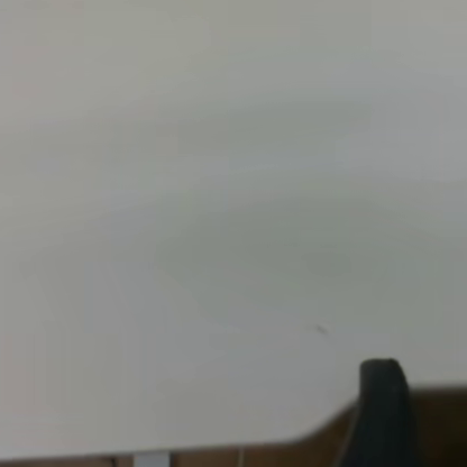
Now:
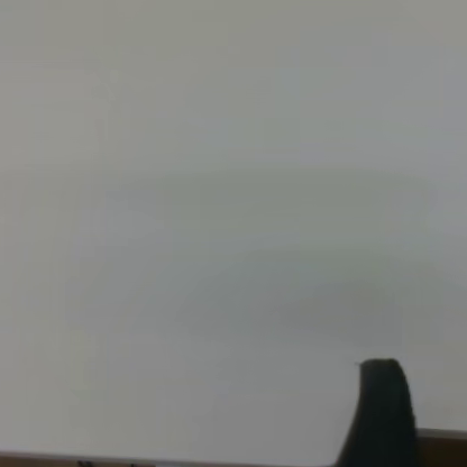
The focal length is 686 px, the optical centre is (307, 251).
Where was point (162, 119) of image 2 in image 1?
[72, 88]
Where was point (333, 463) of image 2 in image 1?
[294, 433]
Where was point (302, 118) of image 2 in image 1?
[224, 73]
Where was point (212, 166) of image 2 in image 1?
[134, 135]
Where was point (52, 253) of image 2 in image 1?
out of view
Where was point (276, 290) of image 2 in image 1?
[217, 261]
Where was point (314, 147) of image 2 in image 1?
[241, 104]
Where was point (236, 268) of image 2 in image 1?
[172, 243]
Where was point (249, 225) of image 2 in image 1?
[181, 195]
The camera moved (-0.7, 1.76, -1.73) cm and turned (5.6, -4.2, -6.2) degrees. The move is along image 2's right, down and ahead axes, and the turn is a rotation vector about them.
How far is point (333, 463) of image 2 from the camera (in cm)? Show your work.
Same point in image 1: (294, 433)
Lens distortion: small
With the camera's turn undone = (294, 433) rotated by (-5.6, 4.2, 6.2) degrees = (321, 507)
Disparity in y = 507 - 463 = 44 px
Pixels from centre = 507 - 251 = 256 px
Depth = (focal length * move down - pixels from centre * move ahead) / disparity = (686 * 1.76 - 256 * (-1.73)) / 44 = (1207.36 - (-442.88)) / 44 = 1650.24 / 44 = 37.5 cm
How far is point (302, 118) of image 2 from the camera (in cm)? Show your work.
Same point in image 1: (224, 73)
Lens distortion: small
With the camera's turn undone = (224, 73) rotated by (-5.6, 4.2, 6.2) degrees = (291, 139)
Disparity in y = 139 - 118 = 21 px
Pixels from centre = 139 - 251 = -112 px
Depth = (focal length * move down - pixels from centre * move ahead) / disparity = (686 * 1.76 - (-112) * (-1.73)) / 21 = (1207.36 - 193.76) / 21 = 1013.6 / 21 = 48.3 cm
